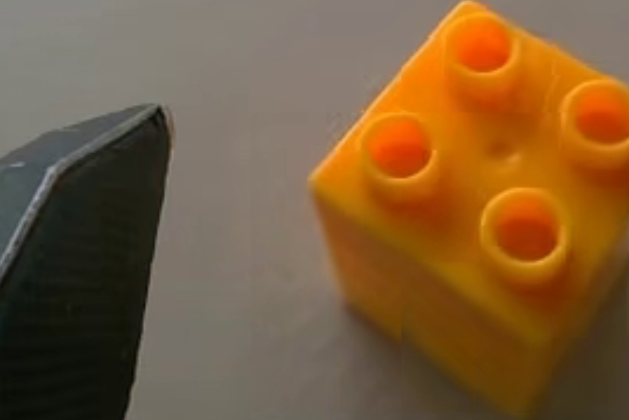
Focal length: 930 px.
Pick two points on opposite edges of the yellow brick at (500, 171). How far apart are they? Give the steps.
Actual size ≈ 4.3 cm
Opposite edges: (394, 334), (575, 59)
Size in pixels = √((575 - 394)² + (334 - 59)²) = 329 px
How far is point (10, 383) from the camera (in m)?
0.063
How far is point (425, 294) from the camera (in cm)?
10.5
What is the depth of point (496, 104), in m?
0.107
